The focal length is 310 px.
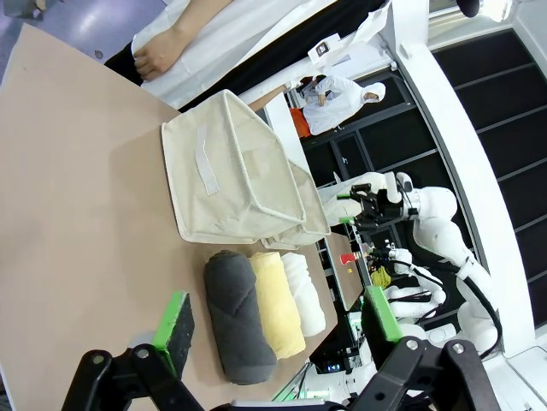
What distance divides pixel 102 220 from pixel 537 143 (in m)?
4.76

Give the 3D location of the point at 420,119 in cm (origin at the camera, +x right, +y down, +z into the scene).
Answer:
(204.2, -126.0, 384.8)

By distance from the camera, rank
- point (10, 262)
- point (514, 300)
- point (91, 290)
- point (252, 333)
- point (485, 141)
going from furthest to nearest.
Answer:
point (485, 141)
point (514, 300)
point (252, 333)
point (91, 290)
point (10, 262)

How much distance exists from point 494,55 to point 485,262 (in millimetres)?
2989

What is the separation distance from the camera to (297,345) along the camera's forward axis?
56.0 centimetres

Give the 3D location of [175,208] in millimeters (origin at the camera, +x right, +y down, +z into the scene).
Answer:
(-154, -3, 472)

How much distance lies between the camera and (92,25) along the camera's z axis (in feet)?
4.51

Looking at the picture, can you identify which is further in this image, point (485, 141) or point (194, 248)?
point (485, 141)

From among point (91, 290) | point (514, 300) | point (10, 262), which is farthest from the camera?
point (514, 300)

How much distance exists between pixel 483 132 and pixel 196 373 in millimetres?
4383

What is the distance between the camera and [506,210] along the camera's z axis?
10.589 ft

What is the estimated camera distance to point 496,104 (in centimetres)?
331.9

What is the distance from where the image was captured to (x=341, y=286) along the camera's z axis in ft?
7.21

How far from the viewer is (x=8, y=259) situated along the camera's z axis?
0.20 m

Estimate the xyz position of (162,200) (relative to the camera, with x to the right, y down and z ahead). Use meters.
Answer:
(-0.171, -0.015, 0.457)

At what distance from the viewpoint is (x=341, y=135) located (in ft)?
13.91

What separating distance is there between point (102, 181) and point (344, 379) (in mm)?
985

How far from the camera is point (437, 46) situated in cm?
364.1

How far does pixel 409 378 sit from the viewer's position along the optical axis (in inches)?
3.26

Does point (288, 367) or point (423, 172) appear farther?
point (423, 172)

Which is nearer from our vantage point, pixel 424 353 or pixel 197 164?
pixel 424 353

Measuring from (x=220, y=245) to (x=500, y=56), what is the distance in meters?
4.96

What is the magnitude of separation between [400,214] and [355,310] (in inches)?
69.31
